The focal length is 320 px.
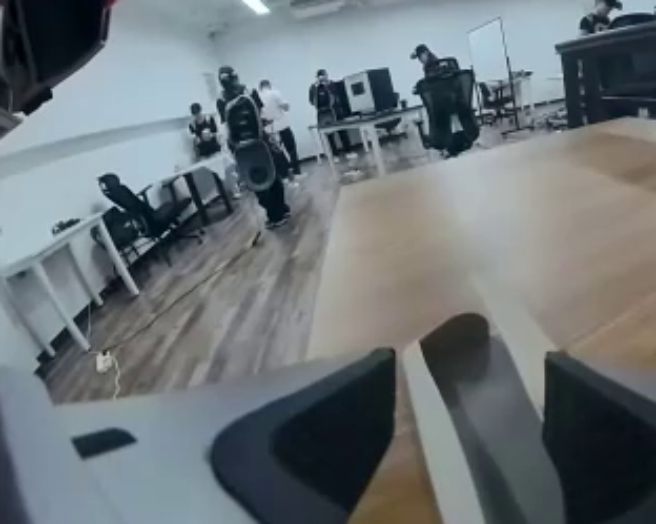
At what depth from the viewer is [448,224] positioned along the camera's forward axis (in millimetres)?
384

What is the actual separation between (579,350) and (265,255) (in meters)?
2.75

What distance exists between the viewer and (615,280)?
0.18m

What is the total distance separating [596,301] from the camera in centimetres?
17.8

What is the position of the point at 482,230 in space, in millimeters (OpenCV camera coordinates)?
(176, -34, 337)

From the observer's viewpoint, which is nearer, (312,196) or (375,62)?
(312,196)

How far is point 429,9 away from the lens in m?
4.62

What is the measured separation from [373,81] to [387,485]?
352.1 cm

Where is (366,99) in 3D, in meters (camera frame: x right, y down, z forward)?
(0.322, -1.724, 3.171)

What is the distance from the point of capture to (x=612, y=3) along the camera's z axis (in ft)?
4.40

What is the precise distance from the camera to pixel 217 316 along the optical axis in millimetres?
2192

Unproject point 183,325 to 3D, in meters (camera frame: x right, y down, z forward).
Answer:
(-0.970, 0.425, 2.260)

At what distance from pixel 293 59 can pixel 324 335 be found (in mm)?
6527

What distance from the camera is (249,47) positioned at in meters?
5.57

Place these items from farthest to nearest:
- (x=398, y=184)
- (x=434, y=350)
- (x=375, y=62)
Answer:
1. (x=375, y=62)
2. (x=398, y=184)
3. (x=434, y=350)

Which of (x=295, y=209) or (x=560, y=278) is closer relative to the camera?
(x=560, y=278)

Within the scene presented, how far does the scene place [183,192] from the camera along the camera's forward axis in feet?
15.22

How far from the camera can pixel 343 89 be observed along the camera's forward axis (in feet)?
11.26

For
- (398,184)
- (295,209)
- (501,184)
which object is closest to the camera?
(501,184)

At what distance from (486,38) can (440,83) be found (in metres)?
2.52

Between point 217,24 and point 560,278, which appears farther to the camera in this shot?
point 217,24

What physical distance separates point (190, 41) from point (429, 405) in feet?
21.73

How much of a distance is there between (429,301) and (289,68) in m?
6.54
